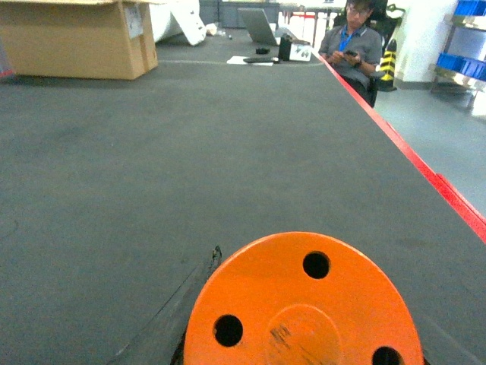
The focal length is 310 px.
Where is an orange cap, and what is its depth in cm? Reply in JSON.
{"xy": [304, 308], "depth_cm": 6.7}
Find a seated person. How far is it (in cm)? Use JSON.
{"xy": [351, 42], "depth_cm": 231.3}
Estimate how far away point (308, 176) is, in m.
0.564
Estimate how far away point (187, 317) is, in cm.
6.8
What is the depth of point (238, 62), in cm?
143.2
